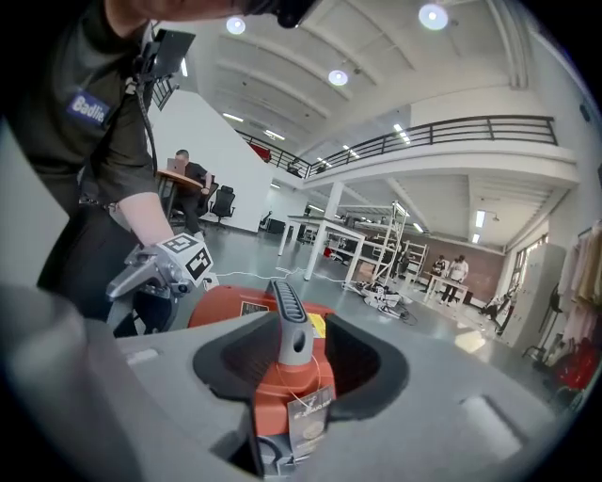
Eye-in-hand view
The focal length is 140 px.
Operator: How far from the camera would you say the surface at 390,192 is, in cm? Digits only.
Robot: 412
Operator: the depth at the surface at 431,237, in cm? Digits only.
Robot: 537
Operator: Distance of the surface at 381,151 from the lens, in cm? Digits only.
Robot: 328
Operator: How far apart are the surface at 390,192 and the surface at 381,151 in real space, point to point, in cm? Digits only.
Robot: 142
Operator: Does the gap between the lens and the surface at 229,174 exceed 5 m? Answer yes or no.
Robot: no
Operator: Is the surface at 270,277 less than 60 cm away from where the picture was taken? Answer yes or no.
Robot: no
